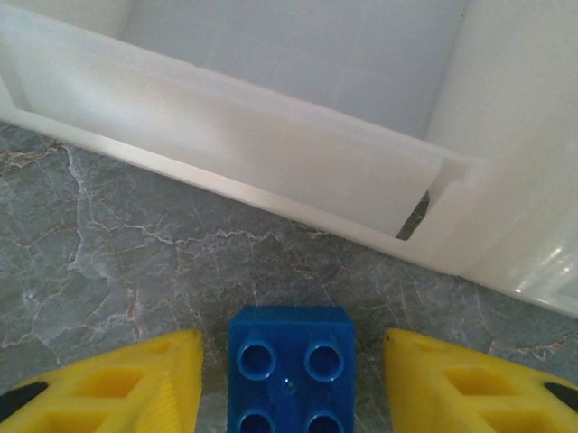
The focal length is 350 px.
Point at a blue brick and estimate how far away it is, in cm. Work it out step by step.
Position in the image: (289, 370)
Opposite edges: (227, 369), (354, 370)
Size in the image = sqrt((354 - 227)^2 + (370 - 369)^2) = 127 px
True size ≈ 3.1 cm
Distance from the camera = focal length * true size / size in the image = 350 * 3.1 / 127 = 8.5 cm
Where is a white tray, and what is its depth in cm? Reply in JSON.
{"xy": [271, 135], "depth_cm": 6.7}
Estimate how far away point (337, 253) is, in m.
0.108
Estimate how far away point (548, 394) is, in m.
0.060
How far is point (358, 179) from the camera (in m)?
0.068
